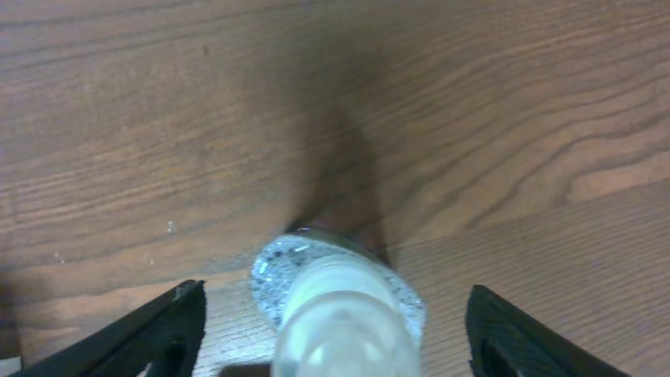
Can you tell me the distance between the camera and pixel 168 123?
9.78 inches

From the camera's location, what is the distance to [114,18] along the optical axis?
254mm

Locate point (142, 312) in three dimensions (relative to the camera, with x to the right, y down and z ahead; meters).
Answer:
(-0.042, 0.028, 0.075)

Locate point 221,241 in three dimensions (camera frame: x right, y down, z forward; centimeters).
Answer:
(-7.9, 3.9, 24.2)

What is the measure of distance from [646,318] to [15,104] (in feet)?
1.585

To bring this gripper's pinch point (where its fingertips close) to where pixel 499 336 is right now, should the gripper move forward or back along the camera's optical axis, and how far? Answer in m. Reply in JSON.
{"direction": "back", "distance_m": 0.021}

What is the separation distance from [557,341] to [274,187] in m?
0.201

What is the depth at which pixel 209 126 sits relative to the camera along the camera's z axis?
0.816 ft

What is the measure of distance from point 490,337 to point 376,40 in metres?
0.229

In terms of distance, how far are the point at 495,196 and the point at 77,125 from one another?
1.019 ft

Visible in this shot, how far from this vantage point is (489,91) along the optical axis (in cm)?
25.3

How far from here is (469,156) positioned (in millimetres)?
249

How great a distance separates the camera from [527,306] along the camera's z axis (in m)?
0.240

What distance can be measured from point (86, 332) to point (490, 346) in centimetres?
27.1

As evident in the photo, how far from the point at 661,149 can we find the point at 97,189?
415 millimetres

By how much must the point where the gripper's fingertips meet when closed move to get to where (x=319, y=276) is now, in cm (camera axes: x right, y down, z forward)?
(-0.4, -0.4, 2.2)

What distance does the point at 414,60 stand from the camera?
0.833 ft

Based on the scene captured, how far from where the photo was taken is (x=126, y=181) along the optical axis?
24.5 cm

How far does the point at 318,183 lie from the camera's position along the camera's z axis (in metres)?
0.246

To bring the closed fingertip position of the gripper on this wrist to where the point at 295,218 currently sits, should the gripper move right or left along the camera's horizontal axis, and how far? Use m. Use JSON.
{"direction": "left", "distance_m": 0.026}

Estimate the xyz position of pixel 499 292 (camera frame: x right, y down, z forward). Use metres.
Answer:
(0.120, 0.075, 0.241)

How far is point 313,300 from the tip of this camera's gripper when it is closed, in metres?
0.010
